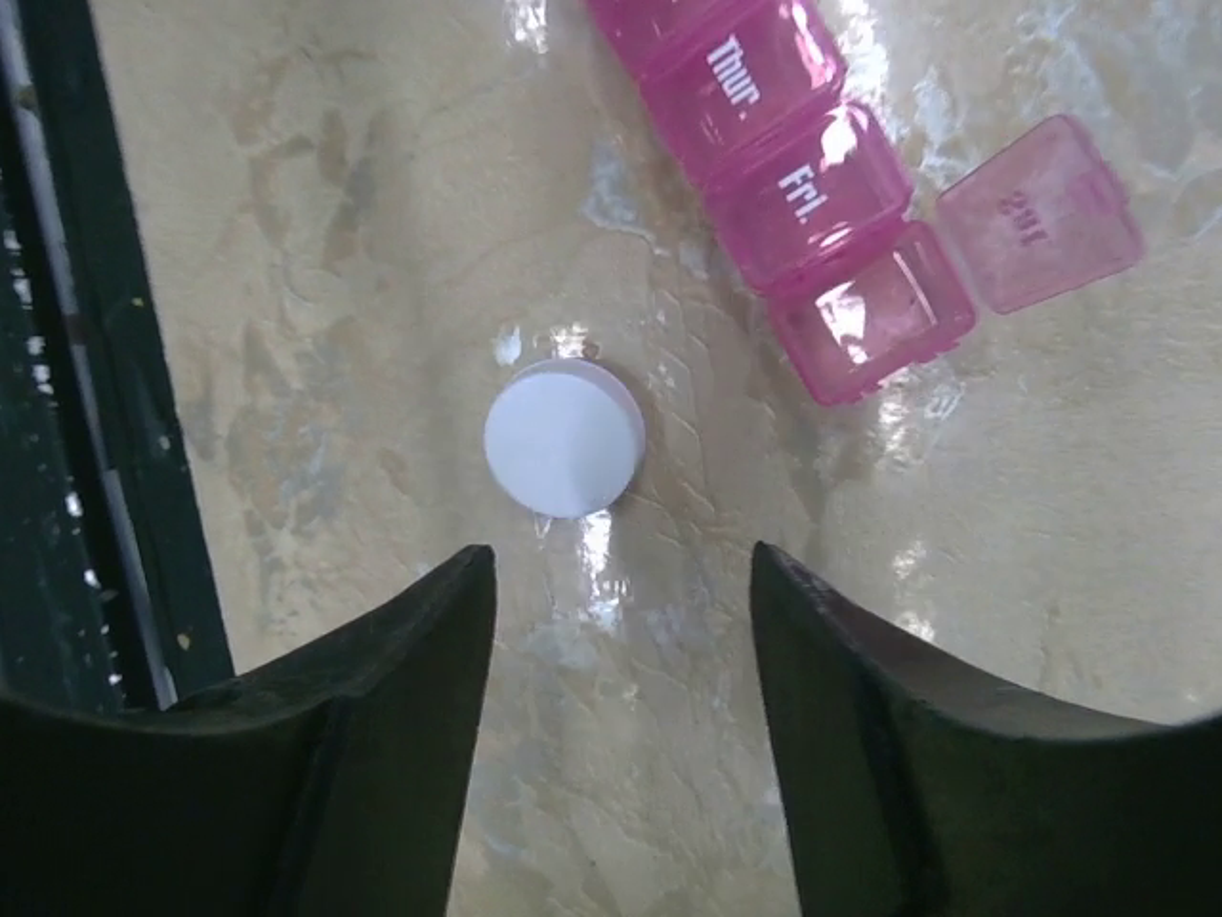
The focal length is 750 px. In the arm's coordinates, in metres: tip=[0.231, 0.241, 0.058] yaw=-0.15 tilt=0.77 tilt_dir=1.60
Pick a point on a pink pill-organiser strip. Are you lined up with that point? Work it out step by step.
Pink pill-organiser strip: pixel (804, 182)
Spot straight below the gripper: (655, 513)
Gap right in the image ≈ 0.036 m
Gap up in the image ≈ 0.077 m
Image right, in the arm's axes = (cos(yaw), sin(yaw)) = (cos(-0.15), sin(-0.15)) = (0.989, -0.149)
Image up, in the arm's axes = (-sin(yaw), cos(yaw)) = (0.149, 0.989)
Move = gap right × image right + gap up × image up = 0.036 × (0.989, -0.149) + 0.077 × (0.149, 0.989) = (0.047, 0.071) m
New position = tip + move = (0.231, 0.241) + (0.047, 0.071) = (0.278, 0.312) m
Distance to move = √(0.047² + 0.071²) = 0.085 m
Lined up (within 0.02 m)? 0.085 ≥ 0.02, so no
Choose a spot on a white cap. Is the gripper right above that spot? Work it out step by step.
White cap: pixel (566, 425)
Spot straight below the gripper: (655, 513)
Gap right in the image ≈ -0.019 m
Gap up in the image ≈ 0.024 m
Image right, in the arm's axes = (cos(yaw), sin(yaw)) = (cos(-0.15), sin(-0.15)) = (0.989, -0.149)
Image up, in the arm's axes = (-sin(yaw), cos(yaw)) = (0.149, 0.989)
Move = gap right × image right + gap up × image up = -0.019 × (0.989, -0.149) + 0.024 × (0.149, 0.989) = (-0.015, 0.027) m
New position = tip + move = (0.231, 0.241) + (-0.015, 0.027) = (0.216, 0.268) m
Distance to move = √((-0.015)² + 0.027²) = 0.031 m
Lined up (within 0.02 m)? 0.031 ≥ 0.02, so no
